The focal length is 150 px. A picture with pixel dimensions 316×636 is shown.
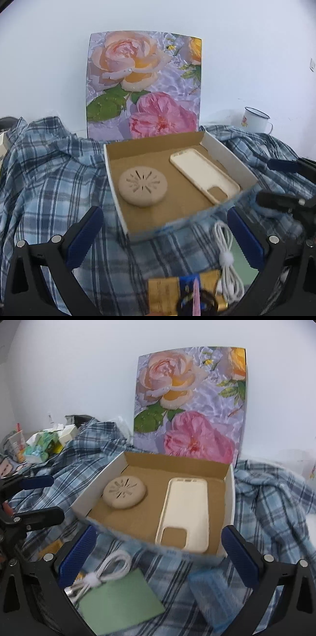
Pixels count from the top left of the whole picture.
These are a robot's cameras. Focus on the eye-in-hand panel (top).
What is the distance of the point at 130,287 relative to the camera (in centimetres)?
11.8

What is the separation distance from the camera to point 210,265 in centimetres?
14.7

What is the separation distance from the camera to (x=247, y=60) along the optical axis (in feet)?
1.374

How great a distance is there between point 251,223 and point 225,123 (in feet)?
1.860

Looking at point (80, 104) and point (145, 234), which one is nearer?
point (145, 234)

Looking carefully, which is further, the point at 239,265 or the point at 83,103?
the point at 83,103

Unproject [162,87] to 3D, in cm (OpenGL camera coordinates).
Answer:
(1.0, 17.7, -34.6)

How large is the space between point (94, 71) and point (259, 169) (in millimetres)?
469

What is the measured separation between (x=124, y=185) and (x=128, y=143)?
0.314ft

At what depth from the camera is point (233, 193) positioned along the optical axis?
0.250m

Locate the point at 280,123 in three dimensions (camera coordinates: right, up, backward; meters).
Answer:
(0.713, 0.215, -0.643)

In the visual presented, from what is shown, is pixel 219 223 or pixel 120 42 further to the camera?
pixel 120 42

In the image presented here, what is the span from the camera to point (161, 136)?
1.034 ft

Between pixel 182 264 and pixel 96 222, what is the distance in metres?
0.128

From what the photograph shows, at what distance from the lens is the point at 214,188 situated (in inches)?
10.25

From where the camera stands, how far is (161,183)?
0.783 ft

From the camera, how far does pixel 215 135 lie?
1.249ft

